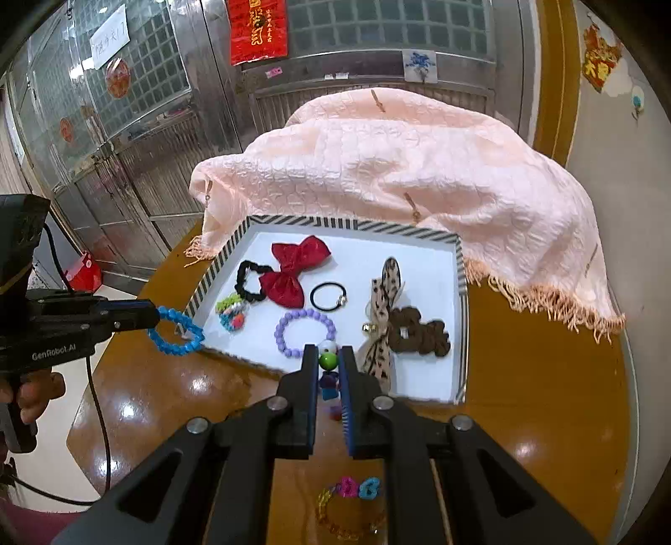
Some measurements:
Q1. How long would a straight line from the spot at (516, 201) to the spot at (505, 348) be? Give it in millimetres. Just the number.
A1. 178

Q2. what depth is the spot at (516, 201) at
Give it in millimetres. Just the number.
A2. 237

Q3. Which is the more faraway one, the spot at (282, 498) or the spot at (448, 450)?
A3. spot at (282, 498)

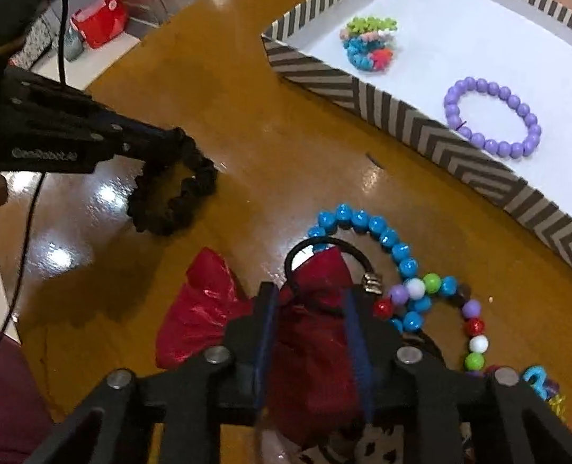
Q4. How long would a straight line from the spot at (87, 75) to the spot at (330, 79) be? Give it in millimetres. Just the number.
A4. 2343

Q5. what depth is the spot at (330, 79) at
Give it in millimetres. Just the number.
A5. 174

Q6. Which is the more faraway one, the spot at (489, 6) or the spot at (124, 289)?
A6. spot at (489, 6)

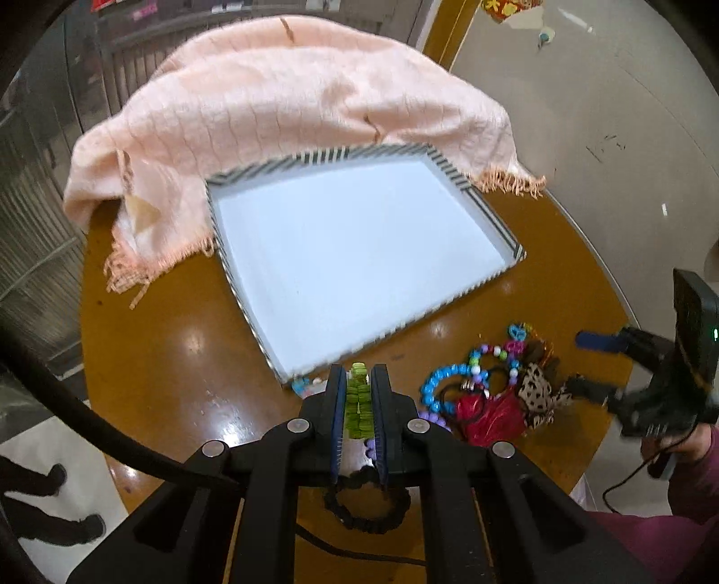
Q7. How long would a straight line from the spot at (345, 165) to the spot at (557, 363) be? Give it in millimetres. Just the number.
A7. 362

Q8. what depth is the spot at (227, 395) at
Give it in millimetres. Just the number.
A8. 198

Q9. Which is the more faraway one, the spot at (557, 363) or the spot at (345, 165)?
A9. spot at (345, 165)

